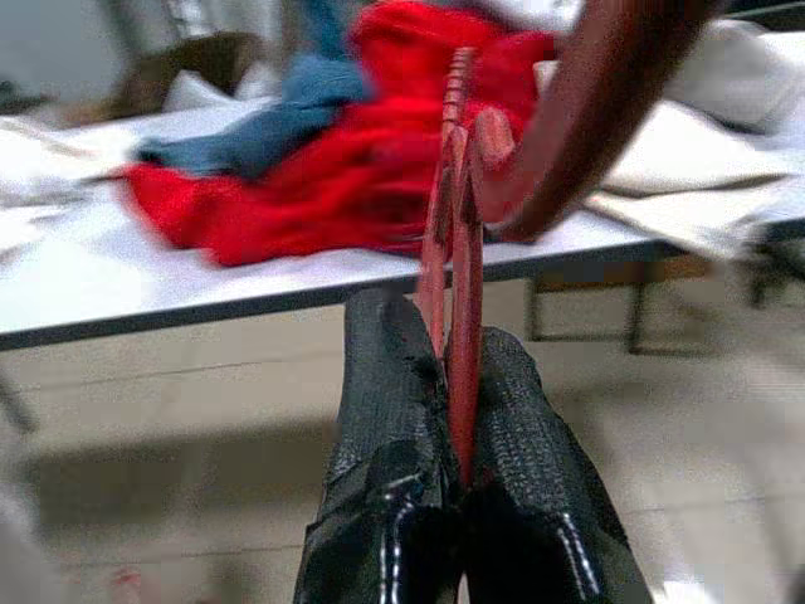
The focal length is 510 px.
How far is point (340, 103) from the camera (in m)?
0.40
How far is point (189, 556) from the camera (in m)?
0.97
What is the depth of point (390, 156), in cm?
36.4
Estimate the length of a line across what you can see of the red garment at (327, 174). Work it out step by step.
Actual span: about 33.5 cm
Opposite edges: (211, 253), (537, 33)
Span in pixels = sqrt((537 - 211)^2 + (253 - 33)^2) = 393 px
